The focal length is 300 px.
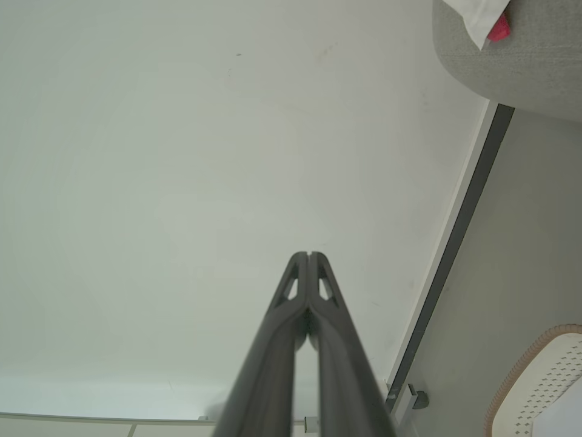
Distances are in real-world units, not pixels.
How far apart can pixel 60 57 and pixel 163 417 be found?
1.215 m

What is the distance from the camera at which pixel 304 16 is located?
566 millimetres

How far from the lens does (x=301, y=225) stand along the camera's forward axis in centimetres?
75.9

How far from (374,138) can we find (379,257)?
324mm

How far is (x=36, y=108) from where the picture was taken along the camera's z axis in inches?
24.90

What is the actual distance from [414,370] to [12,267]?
1259mm

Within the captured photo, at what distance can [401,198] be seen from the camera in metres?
0.726

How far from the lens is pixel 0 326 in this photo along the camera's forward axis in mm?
905

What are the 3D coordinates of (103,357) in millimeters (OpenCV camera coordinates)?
(-616, 458, 969)

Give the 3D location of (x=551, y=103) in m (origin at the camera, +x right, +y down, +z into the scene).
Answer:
(0.226, -0.101, 0.242)

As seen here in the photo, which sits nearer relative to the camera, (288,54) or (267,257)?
(288,54)

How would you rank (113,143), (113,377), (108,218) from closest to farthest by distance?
1. (113,143)
2. (108,218)
3. (113,377)

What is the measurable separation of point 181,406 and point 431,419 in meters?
0.902

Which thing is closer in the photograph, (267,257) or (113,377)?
(267,257)

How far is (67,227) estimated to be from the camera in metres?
0.758

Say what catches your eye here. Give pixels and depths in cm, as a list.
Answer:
- jersey (486, 19): 22.2 cm
- sofa (579, 67): 18.0 cm

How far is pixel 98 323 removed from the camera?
901mm

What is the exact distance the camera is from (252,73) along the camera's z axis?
608 millimetres
